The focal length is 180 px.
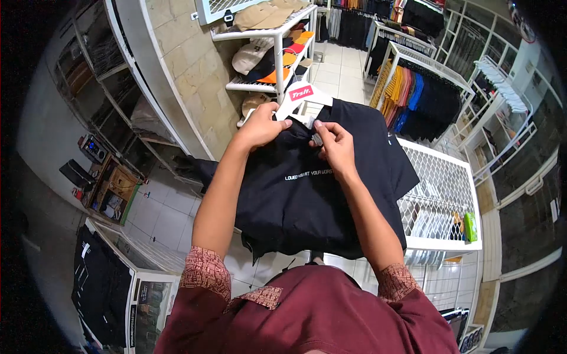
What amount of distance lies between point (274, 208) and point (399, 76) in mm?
1615

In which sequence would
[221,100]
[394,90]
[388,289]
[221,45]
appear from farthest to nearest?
[394,90] > [221,100] > [221,45] > [388,289]

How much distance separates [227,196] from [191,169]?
100.1cm

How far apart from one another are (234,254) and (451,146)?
329.2 cm

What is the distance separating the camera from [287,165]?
1.479 feet

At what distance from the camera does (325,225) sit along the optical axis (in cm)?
43.2

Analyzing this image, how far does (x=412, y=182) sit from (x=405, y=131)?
1.73m

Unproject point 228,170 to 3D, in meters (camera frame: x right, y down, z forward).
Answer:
(-0.113, -0.010, 0.298)

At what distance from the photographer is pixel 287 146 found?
44.2 centimetres

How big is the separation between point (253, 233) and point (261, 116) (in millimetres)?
355

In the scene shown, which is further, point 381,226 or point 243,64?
point 243,64

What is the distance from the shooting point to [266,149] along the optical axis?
45.6cm

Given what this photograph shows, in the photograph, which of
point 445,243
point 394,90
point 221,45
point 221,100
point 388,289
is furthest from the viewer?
point 394,90

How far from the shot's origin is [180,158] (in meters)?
1.07

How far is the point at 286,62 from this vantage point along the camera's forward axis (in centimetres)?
81.9

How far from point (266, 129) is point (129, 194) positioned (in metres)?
2.12

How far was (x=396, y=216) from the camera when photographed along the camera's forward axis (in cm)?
43.7

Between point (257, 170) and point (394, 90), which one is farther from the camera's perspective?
point (394, 90)

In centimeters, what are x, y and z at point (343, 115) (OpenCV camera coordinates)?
(11.7, -14.5, 40.5)

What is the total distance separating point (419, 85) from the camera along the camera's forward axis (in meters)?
1.25

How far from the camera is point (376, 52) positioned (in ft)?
6.82

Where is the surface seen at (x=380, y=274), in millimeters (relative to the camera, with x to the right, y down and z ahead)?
(192, 219, 329)

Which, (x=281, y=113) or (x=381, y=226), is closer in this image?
(x=381, y=226)
